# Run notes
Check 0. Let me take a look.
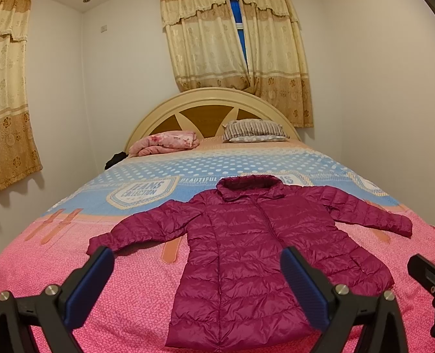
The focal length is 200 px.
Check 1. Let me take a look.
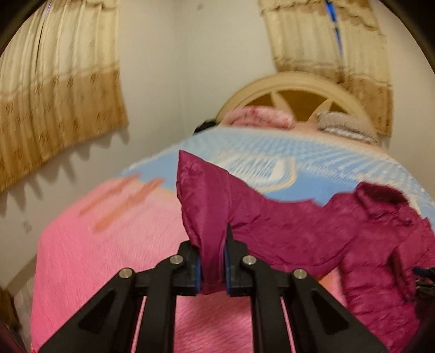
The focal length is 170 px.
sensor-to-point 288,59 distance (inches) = 44.3
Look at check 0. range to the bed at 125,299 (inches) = 10.7
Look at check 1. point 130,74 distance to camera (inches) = 43.5
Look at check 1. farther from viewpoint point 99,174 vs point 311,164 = point 99,174
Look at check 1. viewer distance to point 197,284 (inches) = 2.6
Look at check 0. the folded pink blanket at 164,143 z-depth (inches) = 57.3
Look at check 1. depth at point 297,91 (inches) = 48.1
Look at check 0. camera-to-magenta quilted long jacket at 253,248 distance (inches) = 15.4
